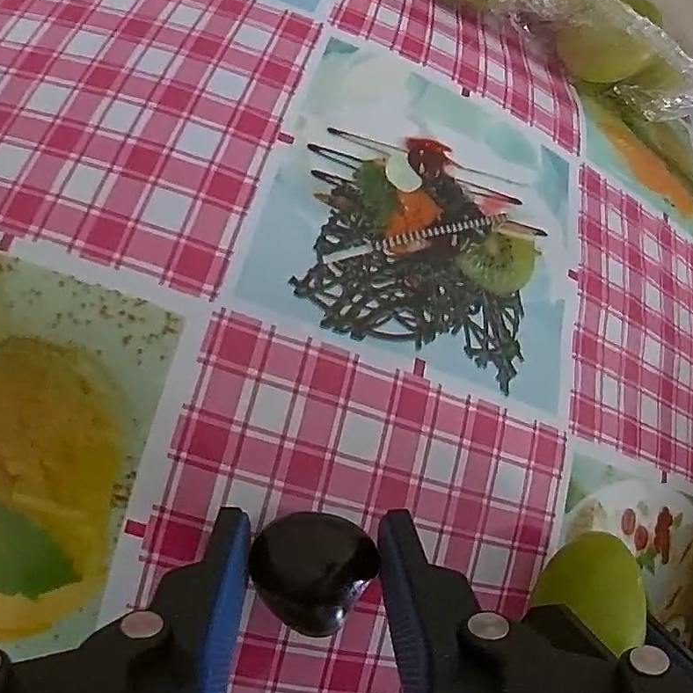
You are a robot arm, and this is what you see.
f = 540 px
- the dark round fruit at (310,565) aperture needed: 2.8 cm.
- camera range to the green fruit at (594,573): 12.7 cm.
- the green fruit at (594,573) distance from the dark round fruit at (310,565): 7.9 cm.
